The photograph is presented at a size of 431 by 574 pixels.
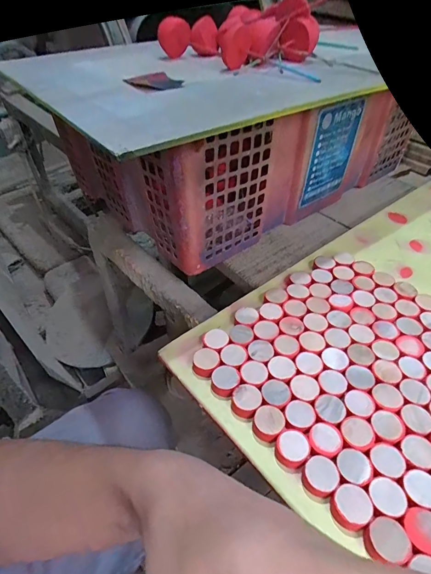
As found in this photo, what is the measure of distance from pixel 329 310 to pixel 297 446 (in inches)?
5.31

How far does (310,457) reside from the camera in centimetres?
22.7

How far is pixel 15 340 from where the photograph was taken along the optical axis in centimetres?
88.7

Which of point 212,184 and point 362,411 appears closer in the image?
point 362,411

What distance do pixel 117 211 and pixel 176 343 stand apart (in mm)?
233

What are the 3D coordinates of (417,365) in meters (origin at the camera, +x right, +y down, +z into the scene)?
(0.162, 0.063, 0.278)

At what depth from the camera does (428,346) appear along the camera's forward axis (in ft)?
0.960

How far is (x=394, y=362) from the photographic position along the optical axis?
279 millimetres

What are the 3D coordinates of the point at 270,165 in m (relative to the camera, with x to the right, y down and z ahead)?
(0.056, -0.125, 0.357)

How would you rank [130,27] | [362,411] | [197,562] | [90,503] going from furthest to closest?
1. [130,27]
2. [362,411]
3. [90,503]
4. [197,562]

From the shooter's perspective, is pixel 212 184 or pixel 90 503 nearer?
pixel 90 503

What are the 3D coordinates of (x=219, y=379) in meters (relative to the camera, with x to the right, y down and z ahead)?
(0.003, 0.072, 0.271)

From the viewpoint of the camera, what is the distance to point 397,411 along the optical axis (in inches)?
9.82

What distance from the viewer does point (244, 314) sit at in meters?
0.319

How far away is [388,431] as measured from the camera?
0.783 feet

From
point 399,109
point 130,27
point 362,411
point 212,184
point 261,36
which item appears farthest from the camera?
point 130,27

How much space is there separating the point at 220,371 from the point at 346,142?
32.6 cm

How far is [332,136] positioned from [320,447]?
0.332 metres

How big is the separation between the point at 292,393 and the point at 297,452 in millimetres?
43

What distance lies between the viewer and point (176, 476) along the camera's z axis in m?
0.155

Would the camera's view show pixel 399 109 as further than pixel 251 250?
Yes

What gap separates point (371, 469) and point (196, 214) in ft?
0.809

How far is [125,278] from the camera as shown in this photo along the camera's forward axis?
1.045 metres
